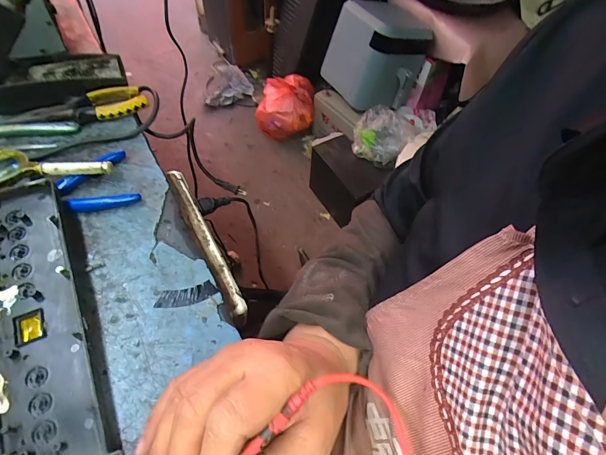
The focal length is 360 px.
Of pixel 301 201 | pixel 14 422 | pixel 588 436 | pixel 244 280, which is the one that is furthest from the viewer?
pixel 301 201

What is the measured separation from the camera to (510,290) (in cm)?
19.7

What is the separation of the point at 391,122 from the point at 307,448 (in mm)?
1165

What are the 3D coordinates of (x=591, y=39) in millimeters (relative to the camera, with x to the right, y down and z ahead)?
(166, -108, 208)

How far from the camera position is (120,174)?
41.9 cm

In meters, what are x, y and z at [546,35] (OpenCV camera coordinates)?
(0.154, -0.122, 0.230)

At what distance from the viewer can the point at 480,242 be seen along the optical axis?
21.1 cm

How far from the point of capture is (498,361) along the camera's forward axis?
0.639ft

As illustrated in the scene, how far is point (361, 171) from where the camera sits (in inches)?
50.12

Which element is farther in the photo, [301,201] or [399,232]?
[301,201]

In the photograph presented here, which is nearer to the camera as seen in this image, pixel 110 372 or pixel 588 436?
pixel 588 436

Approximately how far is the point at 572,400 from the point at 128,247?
36.2cm

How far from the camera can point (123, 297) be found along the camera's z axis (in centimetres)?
33.7

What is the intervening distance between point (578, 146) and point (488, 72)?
4.532ft

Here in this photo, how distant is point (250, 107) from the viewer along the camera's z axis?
1.721 metres

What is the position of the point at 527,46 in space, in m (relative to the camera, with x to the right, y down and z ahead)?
(0.145, -0.117, 0.234)

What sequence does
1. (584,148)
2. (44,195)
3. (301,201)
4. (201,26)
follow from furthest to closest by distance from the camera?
(201,26) → (301,201) → (44,195) → (584,148)

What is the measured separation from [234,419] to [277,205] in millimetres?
1244

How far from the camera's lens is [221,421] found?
0.614 ft

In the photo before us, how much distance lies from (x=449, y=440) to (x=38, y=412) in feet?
0.950

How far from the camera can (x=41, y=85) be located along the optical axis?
0.463 meters

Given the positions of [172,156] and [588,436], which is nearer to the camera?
[588,436]

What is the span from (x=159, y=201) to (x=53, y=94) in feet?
0.749
